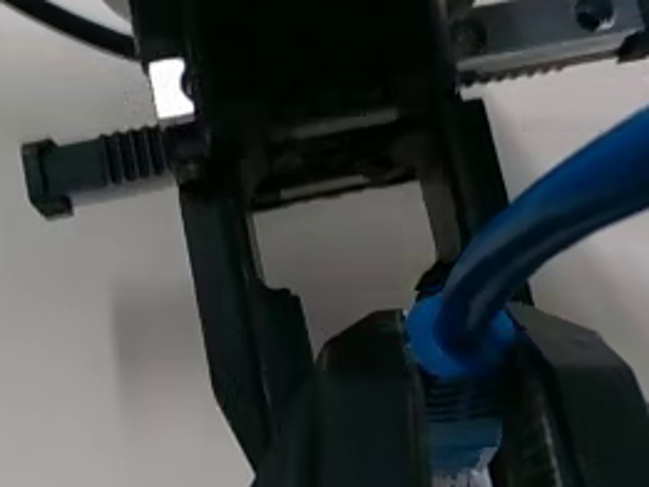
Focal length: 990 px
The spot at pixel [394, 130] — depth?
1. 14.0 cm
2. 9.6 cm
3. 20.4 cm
1. 14.0 cm
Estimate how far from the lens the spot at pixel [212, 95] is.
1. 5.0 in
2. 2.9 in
1. 5.0 in
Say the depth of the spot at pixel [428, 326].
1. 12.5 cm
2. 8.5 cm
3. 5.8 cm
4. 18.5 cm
2. 8.5 cm
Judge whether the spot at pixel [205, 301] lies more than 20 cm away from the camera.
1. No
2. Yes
1. No
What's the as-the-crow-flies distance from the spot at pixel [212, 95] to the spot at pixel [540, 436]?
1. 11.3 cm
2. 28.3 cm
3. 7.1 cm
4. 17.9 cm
3. 7.1 cm
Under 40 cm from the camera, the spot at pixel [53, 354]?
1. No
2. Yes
2. Yes
